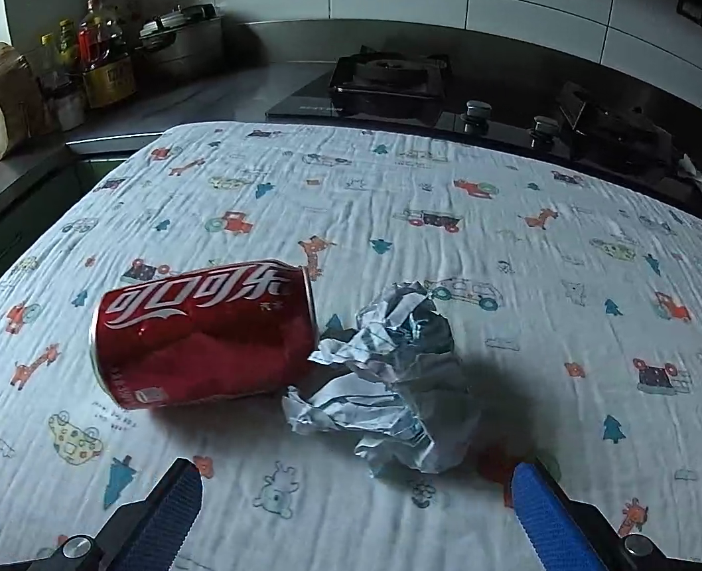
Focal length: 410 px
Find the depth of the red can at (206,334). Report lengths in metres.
~0.169 m.

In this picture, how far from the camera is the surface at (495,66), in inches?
~32.4 in.

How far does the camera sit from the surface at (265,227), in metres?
~0.330 m.

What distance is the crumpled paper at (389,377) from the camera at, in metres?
~0.132 m.

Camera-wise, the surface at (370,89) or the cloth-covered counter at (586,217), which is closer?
The cloth-covered counter at (586,217).

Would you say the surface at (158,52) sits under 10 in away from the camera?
No.

